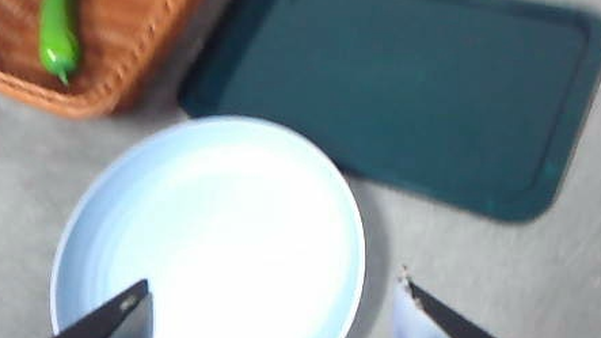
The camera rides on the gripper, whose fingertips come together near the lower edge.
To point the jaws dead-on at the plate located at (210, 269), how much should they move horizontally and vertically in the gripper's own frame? left 4.1 centimetres; down 12.4 centimetres
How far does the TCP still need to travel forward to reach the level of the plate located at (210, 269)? about 23.7 centimetres
